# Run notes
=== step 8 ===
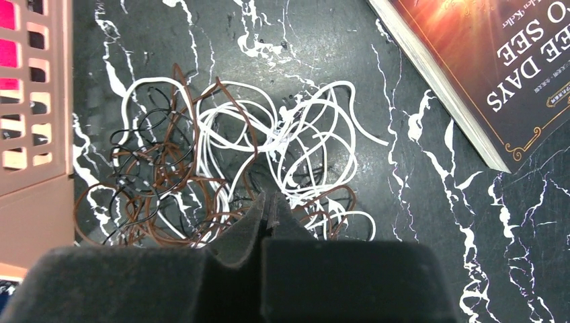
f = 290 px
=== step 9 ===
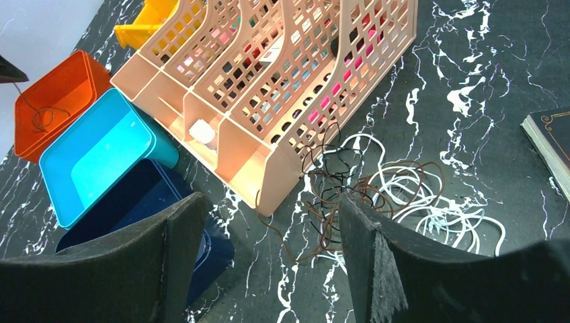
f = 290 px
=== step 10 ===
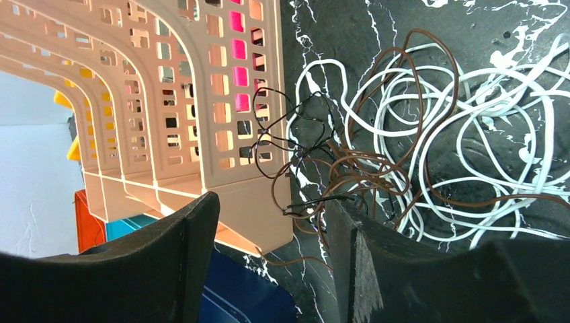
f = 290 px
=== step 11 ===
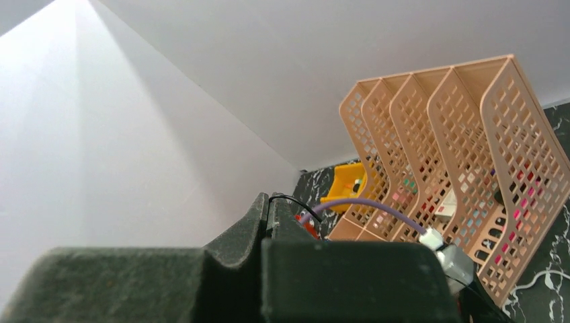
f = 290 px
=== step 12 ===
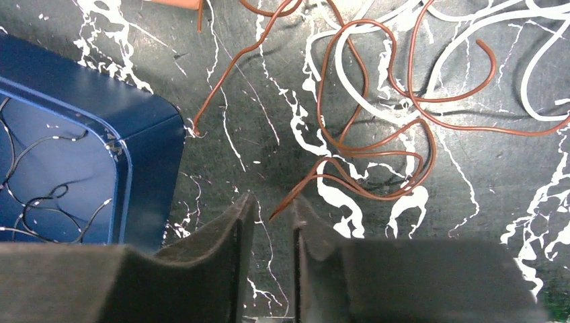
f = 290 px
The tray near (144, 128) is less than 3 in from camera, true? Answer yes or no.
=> no
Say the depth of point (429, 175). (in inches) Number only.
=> 6.6
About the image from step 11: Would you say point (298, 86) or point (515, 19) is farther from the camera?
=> point (298, 86)
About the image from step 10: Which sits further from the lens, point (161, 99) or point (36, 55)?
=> point (36, 55)
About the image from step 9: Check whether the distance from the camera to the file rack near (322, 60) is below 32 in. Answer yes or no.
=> yes
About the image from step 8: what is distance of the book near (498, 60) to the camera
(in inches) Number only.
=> 7.8
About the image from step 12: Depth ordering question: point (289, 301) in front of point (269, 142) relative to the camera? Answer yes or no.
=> no
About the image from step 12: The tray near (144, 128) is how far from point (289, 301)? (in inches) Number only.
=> 6.5
